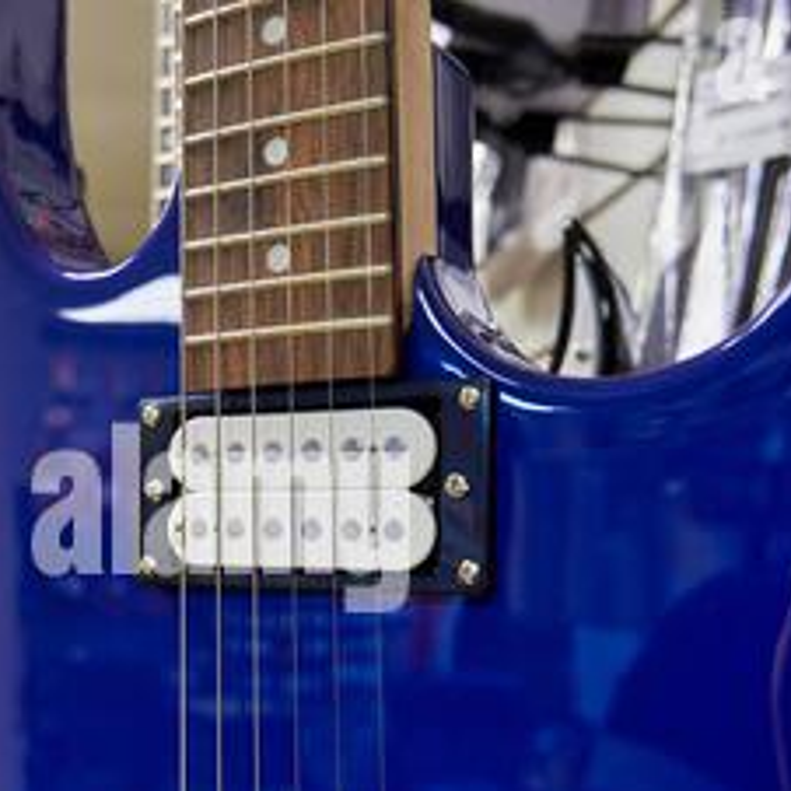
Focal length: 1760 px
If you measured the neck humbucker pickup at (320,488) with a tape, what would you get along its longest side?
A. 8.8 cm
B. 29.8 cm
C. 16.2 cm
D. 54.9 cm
A
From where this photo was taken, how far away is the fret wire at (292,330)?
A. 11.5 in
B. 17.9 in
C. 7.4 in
B
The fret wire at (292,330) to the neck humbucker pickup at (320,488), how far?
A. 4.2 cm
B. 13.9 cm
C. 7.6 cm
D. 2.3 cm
A
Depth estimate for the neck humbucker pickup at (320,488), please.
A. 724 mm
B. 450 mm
B
